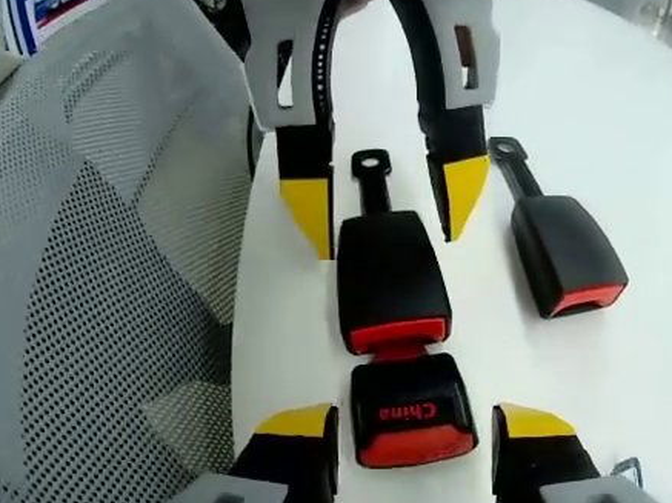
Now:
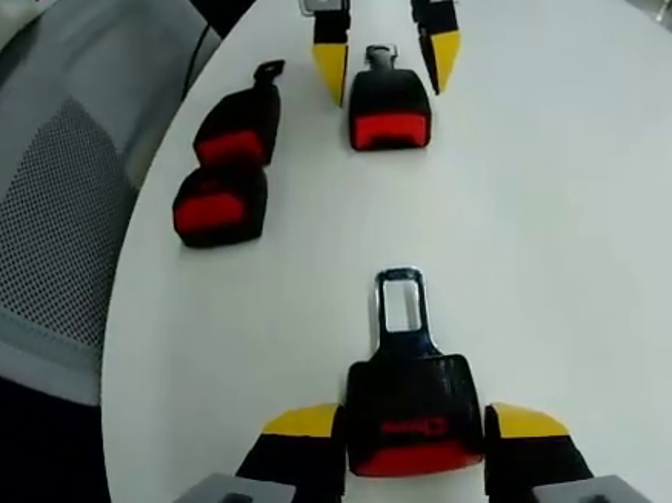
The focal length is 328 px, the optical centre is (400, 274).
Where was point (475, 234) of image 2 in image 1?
[651, 396]
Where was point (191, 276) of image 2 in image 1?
[380, 493]
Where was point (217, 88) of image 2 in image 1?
hidden
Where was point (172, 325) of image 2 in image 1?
out of view
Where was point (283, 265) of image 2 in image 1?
hidden
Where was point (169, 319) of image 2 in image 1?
out of view
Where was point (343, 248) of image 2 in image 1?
hidden
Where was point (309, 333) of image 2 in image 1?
out of view
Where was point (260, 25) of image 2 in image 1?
hidden
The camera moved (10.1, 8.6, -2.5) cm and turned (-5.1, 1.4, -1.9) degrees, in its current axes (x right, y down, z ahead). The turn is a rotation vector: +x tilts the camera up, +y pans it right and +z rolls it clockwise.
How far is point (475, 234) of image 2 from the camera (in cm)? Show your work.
Same point in image 1: (651, 396)
Lens distortion: too large to triangulate
Estimated depth ≈ 17.6 cm
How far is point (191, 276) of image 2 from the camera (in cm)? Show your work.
Same point in image 1: (380, 493)
Lens distortion: too large to triangulate
Estimated depth ≈ 15.7 cm
